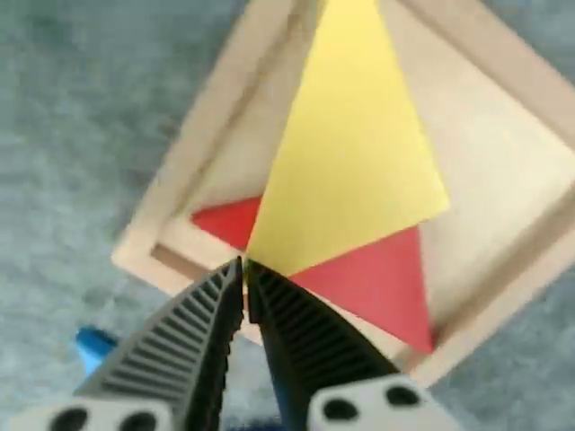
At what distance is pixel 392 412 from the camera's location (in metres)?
0.070

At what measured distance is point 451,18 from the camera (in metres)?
0.102

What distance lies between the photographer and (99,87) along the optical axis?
0.114 meters

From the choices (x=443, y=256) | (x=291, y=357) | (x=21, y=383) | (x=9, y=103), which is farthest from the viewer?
(x=21, y=383)

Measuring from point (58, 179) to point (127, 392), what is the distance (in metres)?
0.078

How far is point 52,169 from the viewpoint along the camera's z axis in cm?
12.5

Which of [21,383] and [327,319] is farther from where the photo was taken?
[21,383]

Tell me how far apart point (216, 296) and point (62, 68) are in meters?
0.075

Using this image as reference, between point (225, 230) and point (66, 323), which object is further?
point (66, 323)

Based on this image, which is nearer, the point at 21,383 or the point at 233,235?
the point at 233,235

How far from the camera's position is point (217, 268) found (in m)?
0.115

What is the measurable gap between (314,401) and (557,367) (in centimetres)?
13.5

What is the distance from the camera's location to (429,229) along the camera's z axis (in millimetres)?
133

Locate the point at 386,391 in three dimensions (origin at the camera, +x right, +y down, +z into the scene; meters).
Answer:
(0.018, 0.032, 0.075)

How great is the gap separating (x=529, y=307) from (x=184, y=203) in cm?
12.6

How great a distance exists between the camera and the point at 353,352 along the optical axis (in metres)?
0.088

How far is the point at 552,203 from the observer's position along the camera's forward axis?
0.422 ft

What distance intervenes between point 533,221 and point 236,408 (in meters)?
0.137

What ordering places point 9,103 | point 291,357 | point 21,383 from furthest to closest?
point 21,383, point 9,103, point 291,357

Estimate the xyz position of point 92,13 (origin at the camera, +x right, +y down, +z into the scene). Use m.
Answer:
(-0.051, -0.053, 0.105)

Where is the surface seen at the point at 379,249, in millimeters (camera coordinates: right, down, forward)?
(30, 9, 130)

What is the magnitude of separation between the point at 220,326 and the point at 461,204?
83mm

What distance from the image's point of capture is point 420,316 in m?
0.143
